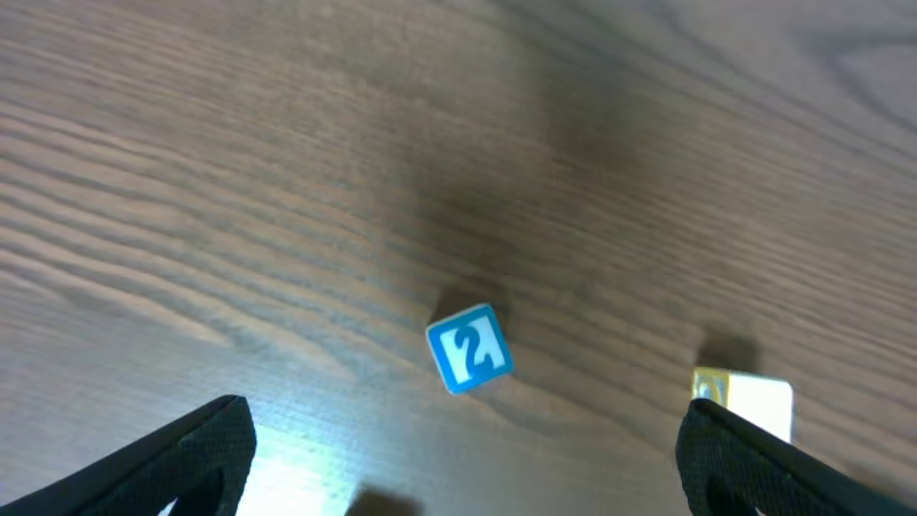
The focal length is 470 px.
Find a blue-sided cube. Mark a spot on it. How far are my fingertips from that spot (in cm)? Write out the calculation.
Where the fingertips would meet: at (457, 423), depth ≈ 9.5 cm
Blue-sided cube: at (466, 338), depth ≈ 19.7 cm
Forward = object depth - fingertip depth = 19.7 - 9.5 = 10.2 cm
Right of the fingertips ≈ 0.3 cm
Down from the fingertips ≈ 0.0 cm
Total distance = √(forward² + right² + down²) = √(10.2² + 0.3² + 0.0²) = 10.2 cm
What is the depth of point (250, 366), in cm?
21.5
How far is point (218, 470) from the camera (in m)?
0.08
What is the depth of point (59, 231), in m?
0.21
